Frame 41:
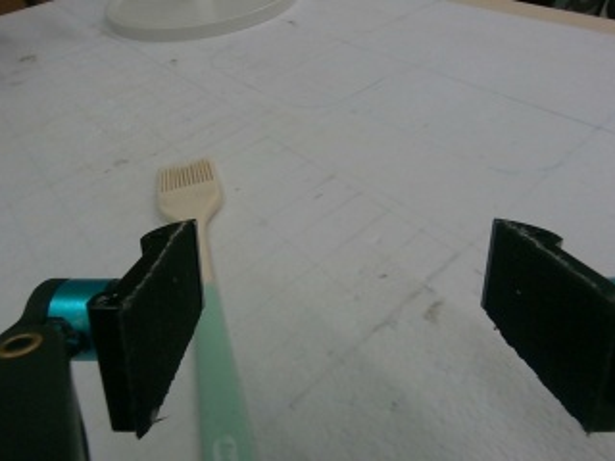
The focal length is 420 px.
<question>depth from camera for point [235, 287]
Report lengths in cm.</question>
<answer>17.8 centimeters</answer>
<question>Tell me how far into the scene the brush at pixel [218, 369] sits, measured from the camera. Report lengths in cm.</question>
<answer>15.0 centimeters</answer>
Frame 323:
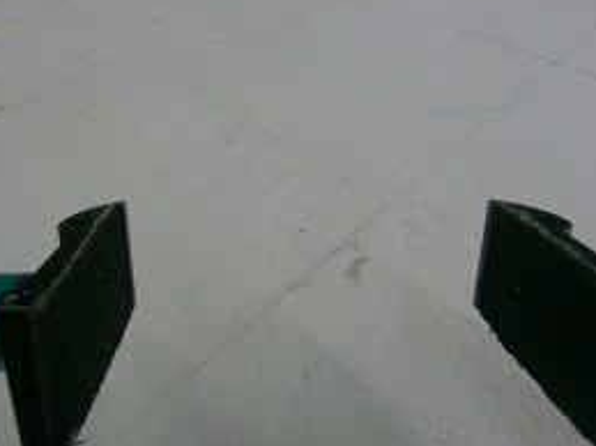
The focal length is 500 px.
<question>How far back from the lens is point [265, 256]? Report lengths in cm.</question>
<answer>17.4 centimeters</answer>
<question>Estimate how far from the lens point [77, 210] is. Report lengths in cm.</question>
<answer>19.1 centimeters</answer>
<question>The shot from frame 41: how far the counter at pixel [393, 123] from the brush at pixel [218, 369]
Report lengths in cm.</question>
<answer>17.8 centimeters</answer>
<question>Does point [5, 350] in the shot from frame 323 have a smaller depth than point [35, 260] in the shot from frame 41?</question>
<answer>yes</answer>
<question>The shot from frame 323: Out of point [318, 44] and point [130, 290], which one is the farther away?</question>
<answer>point [318, 44]</answer>
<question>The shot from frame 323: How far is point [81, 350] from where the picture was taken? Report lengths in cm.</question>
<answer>7.6 centimeters</answer>
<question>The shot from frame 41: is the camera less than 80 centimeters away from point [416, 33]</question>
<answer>yes</answer>
